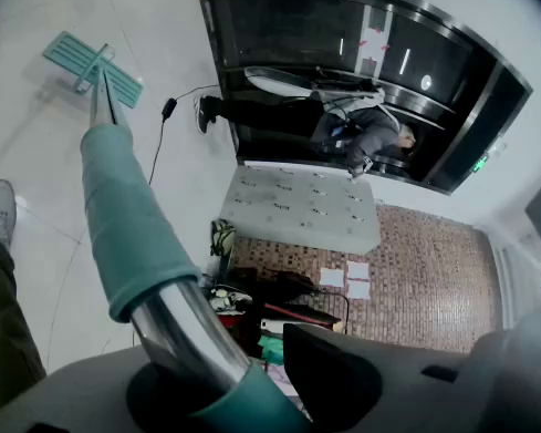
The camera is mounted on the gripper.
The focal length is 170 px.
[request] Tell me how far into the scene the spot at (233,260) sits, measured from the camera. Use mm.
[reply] 1926 mm
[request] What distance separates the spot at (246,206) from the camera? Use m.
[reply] 1.848 m
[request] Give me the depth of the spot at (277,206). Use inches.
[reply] 73.0 in
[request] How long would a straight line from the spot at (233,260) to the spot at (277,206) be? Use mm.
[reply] 824 mm
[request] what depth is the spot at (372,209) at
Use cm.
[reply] 187.6 cm
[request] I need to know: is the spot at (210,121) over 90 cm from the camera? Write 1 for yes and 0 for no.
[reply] 1
